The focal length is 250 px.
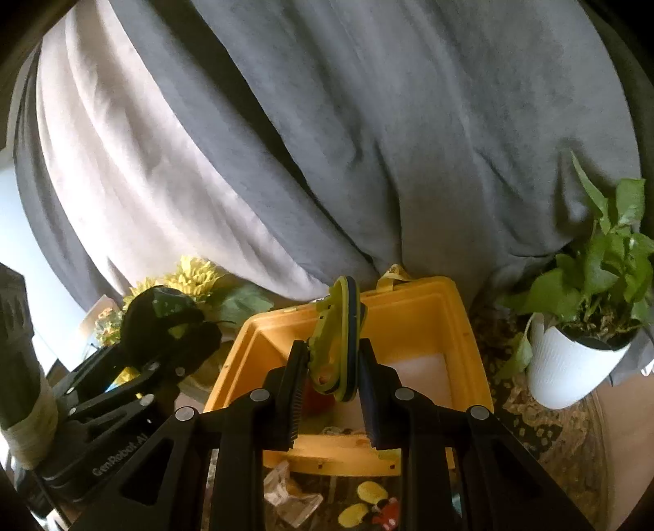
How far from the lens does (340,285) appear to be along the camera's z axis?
0.418ft

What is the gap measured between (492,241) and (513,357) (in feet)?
0.481

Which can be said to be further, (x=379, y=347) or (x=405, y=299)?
(x=379, y=347)

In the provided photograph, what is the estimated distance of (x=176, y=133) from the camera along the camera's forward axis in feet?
1.006

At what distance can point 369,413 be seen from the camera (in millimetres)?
73

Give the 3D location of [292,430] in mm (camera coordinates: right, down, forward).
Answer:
(-12, 46, 67)

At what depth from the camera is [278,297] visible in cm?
41.2

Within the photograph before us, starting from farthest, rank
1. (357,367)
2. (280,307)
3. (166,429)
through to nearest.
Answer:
(280,307) → (357,367) → (166,429)

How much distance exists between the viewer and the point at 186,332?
0.122 m

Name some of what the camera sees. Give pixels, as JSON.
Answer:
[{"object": "clear wrapper", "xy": [292, 496]}, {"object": "potted plant", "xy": [572, 355]}]

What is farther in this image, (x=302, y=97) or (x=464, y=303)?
(x=464, y=303)

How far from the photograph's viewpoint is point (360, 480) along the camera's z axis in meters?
0.242

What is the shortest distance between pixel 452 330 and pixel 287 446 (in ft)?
0.714

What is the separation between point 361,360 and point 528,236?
33.9 cm

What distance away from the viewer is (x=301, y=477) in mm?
266

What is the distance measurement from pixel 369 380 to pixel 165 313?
0.378 feet

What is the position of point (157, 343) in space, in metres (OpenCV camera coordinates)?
(-0.097, 0.035, 0.114)

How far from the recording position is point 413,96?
0.155 metres
